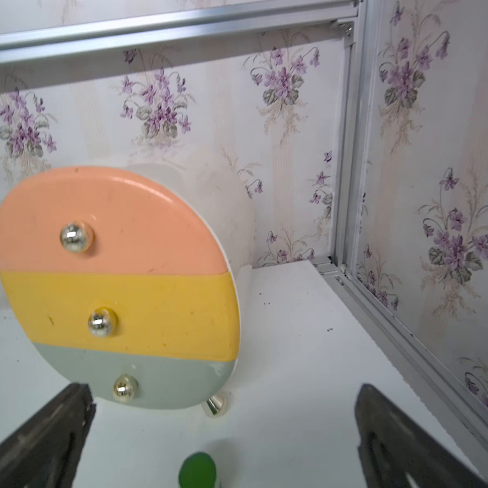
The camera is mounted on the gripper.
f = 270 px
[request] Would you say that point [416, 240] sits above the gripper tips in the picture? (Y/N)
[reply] Y.
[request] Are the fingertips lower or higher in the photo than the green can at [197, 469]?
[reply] Higher.
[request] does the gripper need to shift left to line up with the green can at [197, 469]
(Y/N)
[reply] Y.
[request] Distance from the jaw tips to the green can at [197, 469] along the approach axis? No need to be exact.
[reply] 6 centimetres.
